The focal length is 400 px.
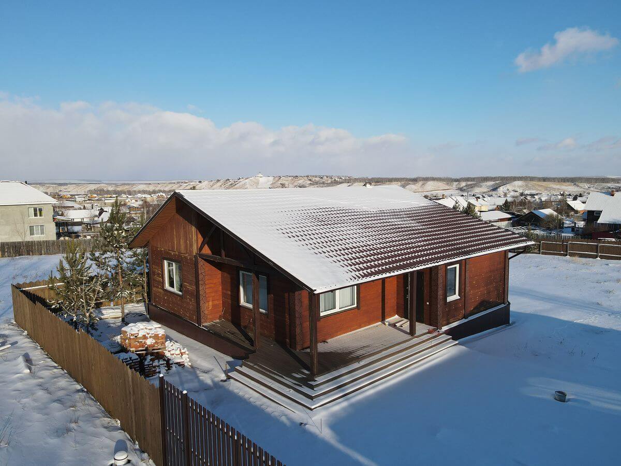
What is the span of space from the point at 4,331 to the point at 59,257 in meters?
21.2

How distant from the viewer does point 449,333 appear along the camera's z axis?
12.4m

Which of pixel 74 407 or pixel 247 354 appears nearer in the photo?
pixel 74 407

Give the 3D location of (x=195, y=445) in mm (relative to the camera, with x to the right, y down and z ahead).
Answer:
(-1653, 3043, 5762)

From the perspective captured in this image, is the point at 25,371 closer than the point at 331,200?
Yes

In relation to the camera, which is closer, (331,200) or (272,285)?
(272,285)

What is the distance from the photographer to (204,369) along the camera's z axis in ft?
34.4

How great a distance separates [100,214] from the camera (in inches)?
2719

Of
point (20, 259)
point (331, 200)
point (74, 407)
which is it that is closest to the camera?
point (74, 407)

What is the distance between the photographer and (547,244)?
2967 cm

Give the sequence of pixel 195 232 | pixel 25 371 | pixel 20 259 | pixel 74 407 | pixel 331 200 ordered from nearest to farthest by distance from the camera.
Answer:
pixel 74 407 → pixel 25 371 → pixel 195 232 → pixel 331 200 → pixel 20 259

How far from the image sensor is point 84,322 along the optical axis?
1441 centimetres

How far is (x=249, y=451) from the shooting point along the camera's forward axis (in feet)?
15.8

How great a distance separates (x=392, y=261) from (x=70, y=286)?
1052cm

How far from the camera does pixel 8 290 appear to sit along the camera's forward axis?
2019 cm

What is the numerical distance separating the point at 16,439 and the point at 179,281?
7.42m

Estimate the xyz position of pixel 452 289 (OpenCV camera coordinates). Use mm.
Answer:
(4641, 1834, 13109)

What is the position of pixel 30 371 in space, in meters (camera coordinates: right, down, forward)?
(-6.70, 3.31, 9.61)

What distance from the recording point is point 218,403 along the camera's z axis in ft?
28.3

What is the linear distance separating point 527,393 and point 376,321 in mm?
4609

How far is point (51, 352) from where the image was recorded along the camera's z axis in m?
10.6

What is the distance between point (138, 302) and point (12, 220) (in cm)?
3219

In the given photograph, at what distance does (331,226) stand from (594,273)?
2024cm
